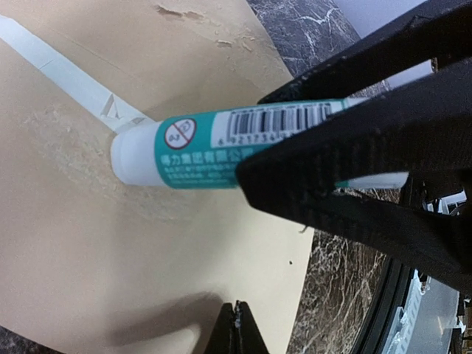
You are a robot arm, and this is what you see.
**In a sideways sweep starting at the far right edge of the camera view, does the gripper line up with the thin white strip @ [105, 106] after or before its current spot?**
after

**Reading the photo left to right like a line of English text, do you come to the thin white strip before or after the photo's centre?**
before

